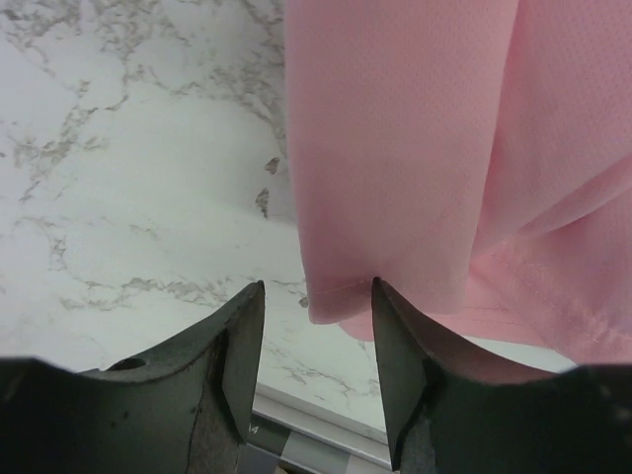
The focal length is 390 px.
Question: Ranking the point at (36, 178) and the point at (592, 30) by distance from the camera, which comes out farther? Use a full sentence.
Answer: Looking at the point at (36, 178) and the point at (592, 30), the one further back is the point at (36, 178).

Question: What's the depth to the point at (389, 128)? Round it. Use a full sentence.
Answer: The depth of the point at (389, 128) is 0.12 metres.

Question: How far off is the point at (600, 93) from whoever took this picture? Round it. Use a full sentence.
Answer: Relative to the camera, the point at (600, 93) sits at a depth of 0.10 metres.

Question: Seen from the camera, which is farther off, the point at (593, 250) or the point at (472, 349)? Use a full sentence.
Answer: Of the two, the point at (593, 250) and the point at (472, 349), the farther is the point at (593, 250).

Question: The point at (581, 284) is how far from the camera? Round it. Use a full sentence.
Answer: The distance between the lens and the point at (581, 284) is 0.13 metres.

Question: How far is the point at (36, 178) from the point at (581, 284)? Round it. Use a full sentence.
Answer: The point at (36, 178) and the point at (581, 284) sit about 0.28 metres from each other.

